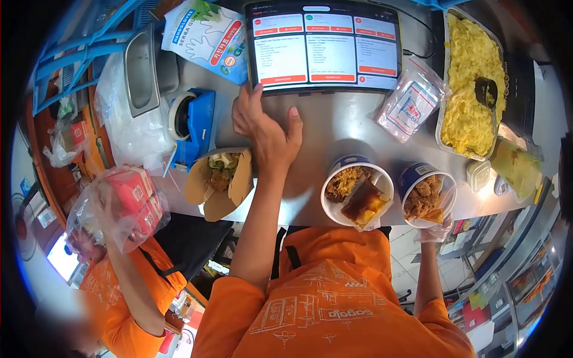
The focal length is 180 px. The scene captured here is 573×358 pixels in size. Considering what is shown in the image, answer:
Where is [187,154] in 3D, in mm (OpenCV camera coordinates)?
(-203, -48, 308)

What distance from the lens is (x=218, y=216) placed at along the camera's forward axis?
32.3 cm

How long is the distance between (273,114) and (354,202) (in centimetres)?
23.6

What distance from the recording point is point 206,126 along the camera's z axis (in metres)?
0.320

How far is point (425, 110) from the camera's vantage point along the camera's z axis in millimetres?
228

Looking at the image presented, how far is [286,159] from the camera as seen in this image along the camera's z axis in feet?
1.022

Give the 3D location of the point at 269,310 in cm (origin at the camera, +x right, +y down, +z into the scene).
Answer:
(-3.8, 20.7, 23.6)

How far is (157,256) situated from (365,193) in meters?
0.658

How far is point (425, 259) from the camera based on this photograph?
34.3 cm

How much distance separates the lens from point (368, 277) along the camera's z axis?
35.2cm

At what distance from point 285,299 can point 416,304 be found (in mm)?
353

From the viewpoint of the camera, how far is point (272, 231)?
338 mm

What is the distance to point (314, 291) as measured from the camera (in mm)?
276

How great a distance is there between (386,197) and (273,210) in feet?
0.661

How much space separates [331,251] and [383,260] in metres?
0.156

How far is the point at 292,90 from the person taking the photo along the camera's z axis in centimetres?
26.0

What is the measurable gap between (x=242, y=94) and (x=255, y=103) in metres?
0.042

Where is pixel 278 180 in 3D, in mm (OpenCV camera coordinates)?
(-26, 1, 326)
